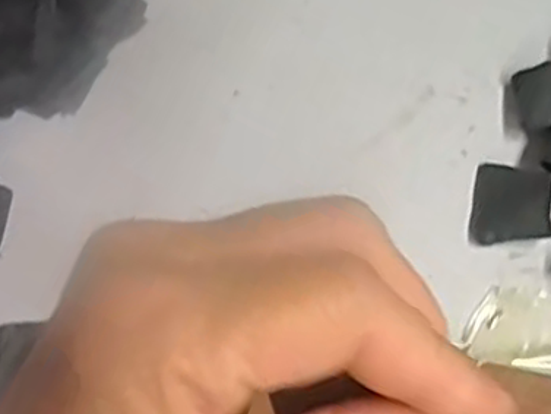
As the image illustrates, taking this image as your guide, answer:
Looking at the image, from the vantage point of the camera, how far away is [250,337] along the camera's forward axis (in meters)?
0.138

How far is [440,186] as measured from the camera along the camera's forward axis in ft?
1.485

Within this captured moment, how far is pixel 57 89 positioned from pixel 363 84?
161mm

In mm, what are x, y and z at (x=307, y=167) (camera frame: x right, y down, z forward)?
(16, -20, 456)

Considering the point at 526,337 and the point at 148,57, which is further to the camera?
the point at 148,57

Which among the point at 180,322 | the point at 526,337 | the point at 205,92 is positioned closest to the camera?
the point at 180,322

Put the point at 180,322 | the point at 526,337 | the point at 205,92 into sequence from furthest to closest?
the point at 205,92 → the point at 526,337 → the point at 180,322

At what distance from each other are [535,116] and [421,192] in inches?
2.81

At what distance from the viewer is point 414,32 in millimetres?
490

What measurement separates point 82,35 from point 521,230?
24.3 cm

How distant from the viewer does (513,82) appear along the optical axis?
0.470m

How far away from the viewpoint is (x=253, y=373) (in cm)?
13.9

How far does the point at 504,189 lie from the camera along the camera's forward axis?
17.77 inches

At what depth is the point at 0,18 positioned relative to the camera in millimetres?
427

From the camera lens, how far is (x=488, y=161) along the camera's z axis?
1.503 feet

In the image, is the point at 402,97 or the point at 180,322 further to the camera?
the point at 402,97

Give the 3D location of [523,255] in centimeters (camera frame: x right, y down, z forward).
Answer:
(12.1, 2.3, 43.7)

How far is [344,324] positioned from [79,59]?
348 millimetres

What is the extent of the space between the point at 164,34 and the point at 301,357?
36.2cm

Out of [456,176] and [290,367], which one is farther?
[456,176]

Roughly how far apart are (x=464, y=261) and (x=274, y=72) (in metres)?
0.140

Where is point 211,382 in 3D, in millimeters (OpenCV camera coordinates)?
(-10, 27, 137)

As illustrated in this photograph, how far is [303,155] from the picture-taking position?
18.04 inches
